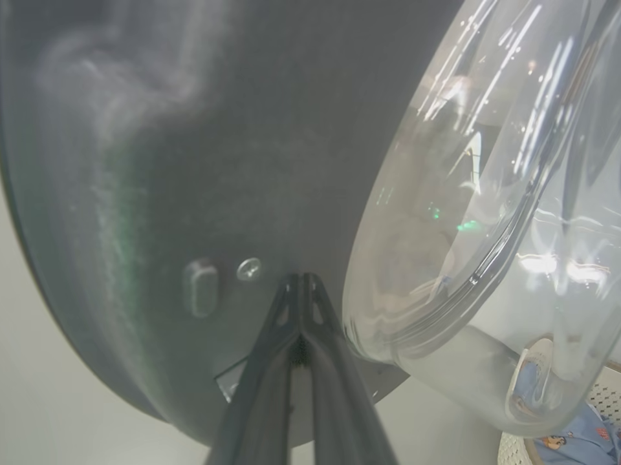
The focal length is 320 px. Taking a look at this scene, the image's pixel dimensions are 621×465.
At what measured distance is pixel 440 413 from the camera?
20.95 inches

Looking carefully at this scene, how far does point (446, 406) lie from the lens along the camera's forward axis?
54.0cm

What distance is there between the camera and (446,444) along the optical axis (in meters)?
0.499

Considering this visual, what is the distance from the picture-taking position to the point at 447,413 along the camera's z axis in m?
0.532

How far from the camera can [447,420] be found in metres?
0.524
